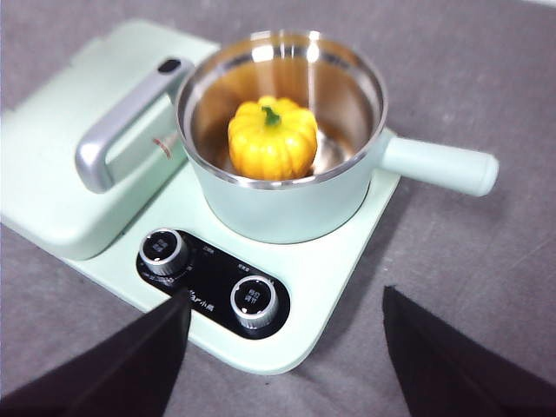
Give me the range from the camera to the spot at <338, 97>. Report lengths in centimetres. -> The camera is 33 cm from the spot at <338, 97>.
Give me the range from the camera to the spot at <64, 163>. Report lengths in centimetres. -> The camera is 34 cm from the spot at <64, 163>.
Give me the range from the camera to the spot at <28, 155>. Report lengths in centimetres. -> The camera is 34 cm from the spot at <28, 155>.
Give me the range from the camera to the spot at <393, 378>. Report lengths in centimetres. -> The camera is 32 cm from the spot at <393, 378>.
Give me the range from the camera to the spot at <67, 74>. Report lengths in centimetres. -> The camera is 40 cm from the spot at <67, 74>.
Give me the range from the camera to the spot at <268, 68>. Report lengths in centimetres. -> The camera is 34 cm from the spot at <268, 68>.
